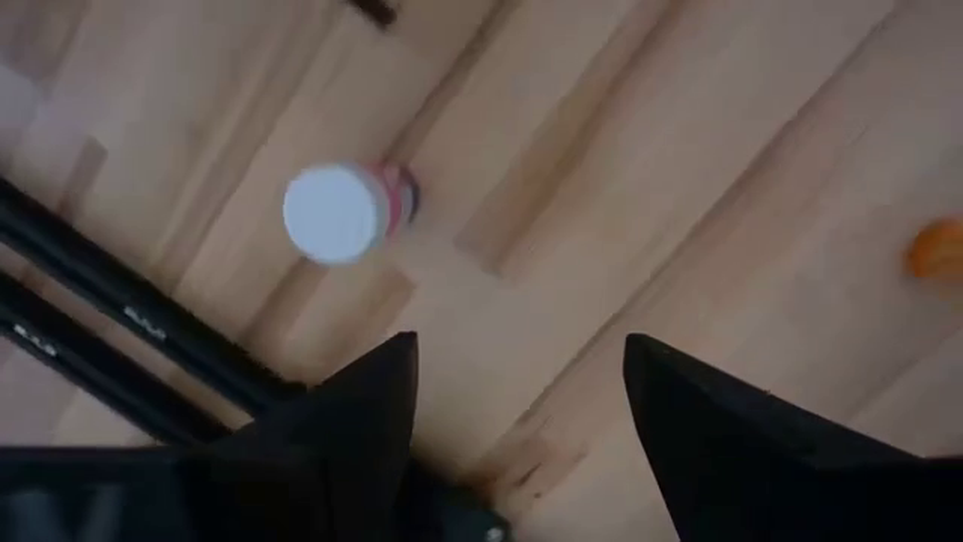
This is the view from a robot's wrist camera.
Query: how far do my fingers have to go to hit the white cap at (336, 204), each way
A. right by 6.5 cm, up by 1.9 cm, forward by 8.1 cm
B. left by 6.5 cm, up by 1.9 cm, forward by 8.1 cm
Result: B. left by 6.5 cm, up by 1.9 cm, forward by 8.1 cm
